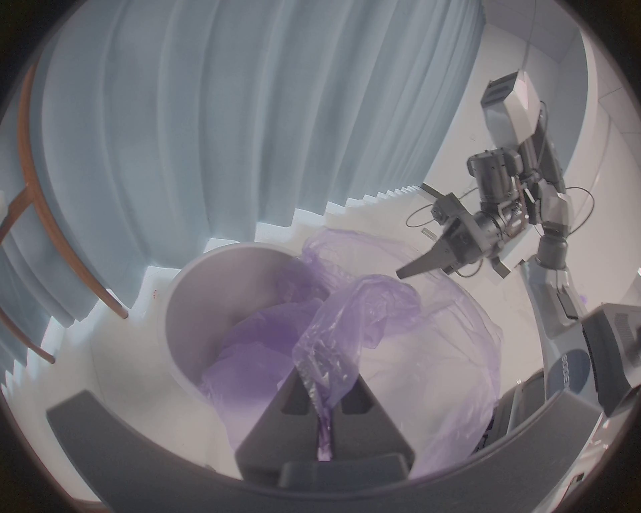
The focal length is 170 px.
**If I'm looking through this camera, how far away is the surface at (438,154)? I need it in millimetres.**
1640 mm.

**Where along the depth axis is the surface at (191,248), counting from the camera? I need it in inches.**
16 in.

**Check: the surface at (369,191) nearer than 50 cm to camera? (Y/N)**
N.

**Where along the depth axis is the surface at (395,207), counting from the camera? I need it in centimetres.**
123 cm.

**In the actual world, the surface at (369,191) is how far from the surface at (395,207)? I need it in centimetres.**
29 cm.

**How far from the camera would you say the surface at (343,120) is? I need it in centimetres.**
50 cm.

